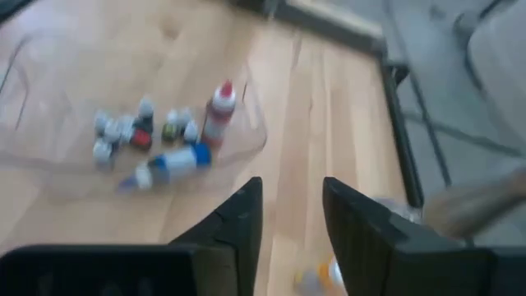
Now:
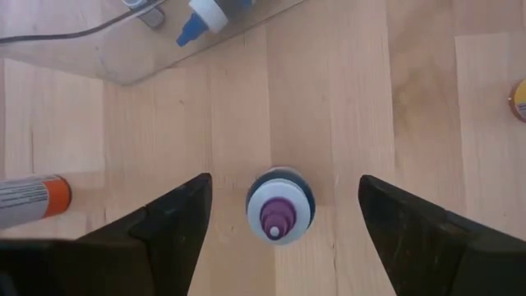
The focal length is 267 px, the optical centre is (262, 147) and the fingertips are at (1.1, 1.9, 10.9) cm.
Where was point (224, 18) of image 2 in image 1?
[150, 185]
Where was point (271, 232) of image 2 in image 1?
out of view
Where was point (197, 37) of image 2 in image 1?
[129, 189]
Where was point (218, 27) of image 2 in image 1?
[145, 188]
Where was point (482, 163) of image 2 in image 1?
out of view
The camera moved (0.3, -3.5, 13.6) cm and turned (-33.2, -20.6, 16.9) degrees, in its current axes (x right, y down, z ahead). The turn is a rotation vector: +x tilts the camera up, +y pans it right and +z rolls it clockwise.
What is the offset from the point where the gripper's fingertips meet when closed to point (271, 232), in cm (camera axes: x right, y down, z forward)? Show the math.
In image 1: out of view, so can't triangulate
Depth: about 10.1 cm
Right of the camera = (x - centre x) * depth / focal length = (271 - 262) * 10.1 / 267 = 0.3 cm
Down from the camera = (y - centre y) * depth / focal length = (232 - 147) * 10.1 / 267 = 3.2 cm
Offset = (right, down, depth) - fingertips = (0.3, 3.2, 10.1) - (1.1, 1.9, 10.9) = (-0.8, 1.3, -0.8) cm
Is that point where the fingertips would close? yes
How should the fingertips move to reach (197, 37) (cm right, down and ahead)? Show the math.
In image 1: (129, 189)
Lens distortion: small
Corrected for the turn = (129, 189) rotated by (33.2, 20.6, -16.9) degrees = (226, 54)
Disparity in x = 226 - 197 = 29 px
Pixels from centre = 226 - 262 = -36 px
Depth = (focal length * move right - pixels from centre * move ahead) / disparity = (267 * 0.3 - (-36) * 13.6) / 29 = (80.1 - (-489.6)) / 29 = 569.7 / 29 = 19.6 cm
Right of the camera = (x - centre x) * depth / focal length = (197 - 262) * 19.6 / 267 = -4.8 cm
Down from the camera = (y - centre y) * depth / focal length = (37 - 147) * 19.6 / 267 = -8.1 cm
Offset = (right, down, depth) - fingertips = (-4.8, -8.1, 19.6) - (1.1, 1.9, 10.9) = (-5.9, -10.0, 8.7) cm
Is that point where the fingertips would close? no
